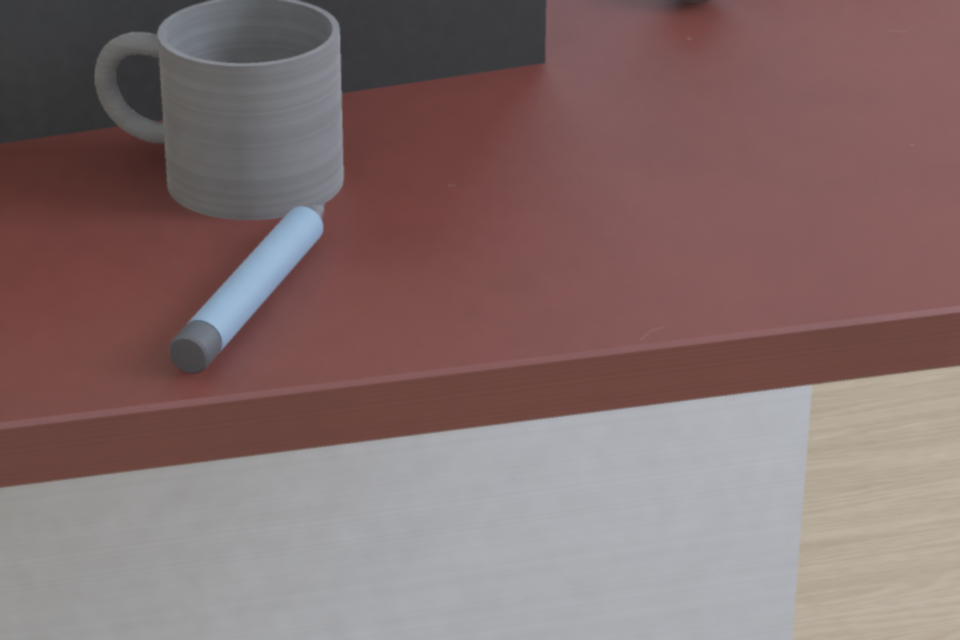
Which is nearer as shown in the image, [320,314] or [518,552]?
[320,314]

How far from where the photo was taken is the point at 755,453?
2.214 meters

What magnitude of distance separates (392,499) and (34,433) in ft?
3.898

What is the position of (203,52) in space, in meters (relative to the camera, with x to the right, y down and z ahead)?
(-0.128, -0.124, 1.149)

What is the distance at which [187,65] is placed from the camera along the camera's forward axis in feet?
3.561

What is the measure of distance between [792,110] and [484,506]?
0.999m

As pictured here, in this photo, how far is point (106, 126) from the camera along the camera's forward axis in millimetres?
1199

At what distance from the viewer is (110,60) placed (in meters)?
1.136

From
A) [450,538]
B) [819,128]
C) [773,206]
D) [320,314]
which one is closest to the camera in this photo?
[320,314]

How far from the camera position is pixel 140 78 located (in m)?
1.194

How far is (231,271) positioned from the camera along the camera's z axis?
3.511 feet

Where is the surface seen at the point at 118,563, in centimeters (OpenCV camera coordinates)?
(-30.8, 20.7, 210.6)

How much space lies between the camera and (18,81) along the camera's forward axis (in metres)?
1.172

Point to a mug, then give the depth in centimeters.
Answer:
(240, 110), 108.7 centimeters

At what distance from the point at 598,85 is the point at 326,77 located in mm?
193

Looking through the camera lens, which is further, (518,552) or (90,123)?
(518,552)

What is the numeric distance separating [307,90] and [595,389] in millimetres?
195

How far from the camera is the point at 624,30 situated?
1.309m
